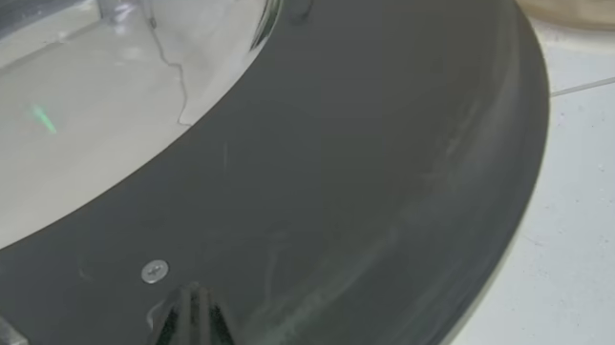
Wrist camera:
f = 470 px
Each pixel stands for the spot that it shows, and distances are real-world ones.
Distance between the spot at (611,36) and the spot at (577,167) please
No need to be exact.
37 centimeters.
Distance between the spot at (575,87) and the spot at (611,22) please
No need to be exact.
33 centimeters.
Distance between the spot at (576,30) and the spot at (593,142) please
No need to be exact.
33 centimeters.
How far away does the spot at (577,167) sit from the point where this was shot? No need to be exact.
64 centimeters.
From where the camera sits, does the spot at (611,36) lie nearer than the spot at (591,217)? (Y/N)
Y.
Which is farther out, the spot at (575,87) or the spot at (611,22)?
The spot at (575,87).
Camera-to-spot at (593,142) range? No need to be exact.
61 centimeters.
